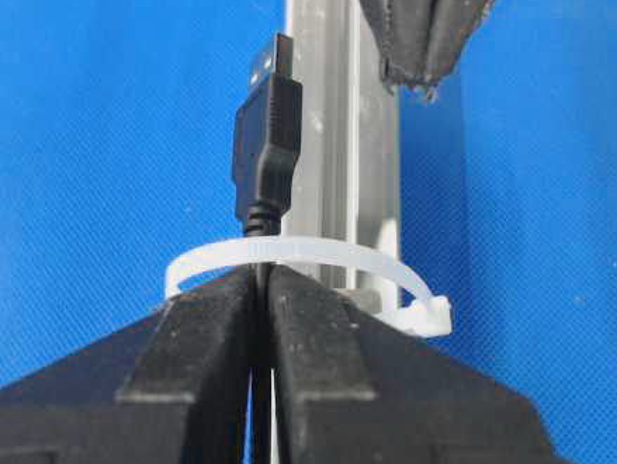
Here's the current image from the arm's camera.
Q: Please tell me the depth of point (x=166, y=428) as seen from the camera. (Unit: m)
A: 0.074 m
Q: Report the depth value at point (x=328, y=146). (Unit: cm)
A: 22.7 cm
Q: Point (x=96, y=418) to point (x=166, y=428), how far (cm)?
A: 0.6 cm
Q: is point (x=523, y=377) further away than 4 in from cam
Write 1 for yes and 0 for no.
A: 1
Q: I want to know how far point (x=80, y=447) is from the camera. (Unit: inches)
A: 2.8 in
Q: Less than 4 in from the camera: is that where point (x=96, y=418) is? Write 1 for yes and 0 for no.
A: 1
